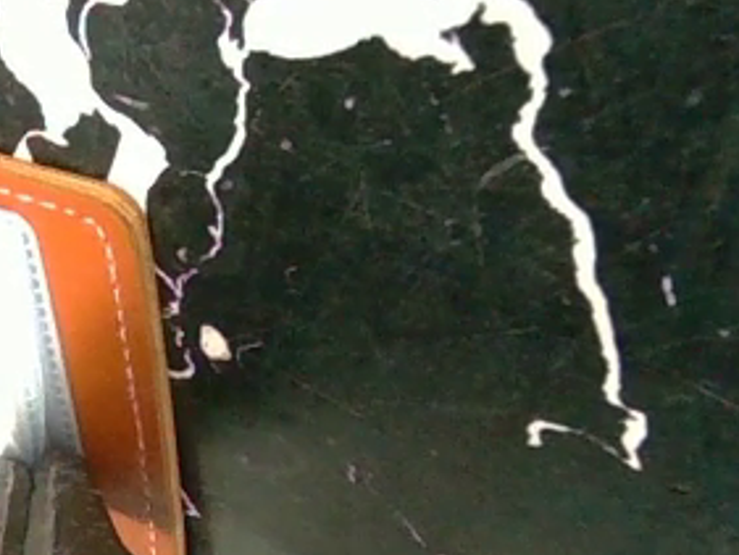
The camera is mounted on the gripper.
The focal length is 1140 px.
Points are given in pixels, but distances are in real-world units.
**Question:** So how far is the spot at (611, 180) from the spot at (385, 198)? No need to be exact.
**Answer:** Best guess: 2 centimeters.

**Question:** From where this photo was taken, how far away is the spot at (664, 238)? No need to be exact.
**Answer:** It's 9 centimeters away.

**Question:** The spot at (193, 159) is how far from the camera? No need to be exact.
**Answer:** It's 11 centimeters away.

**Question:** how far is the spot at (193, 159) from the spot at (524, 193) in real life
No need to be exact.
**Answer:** It's about 3 centimeters.

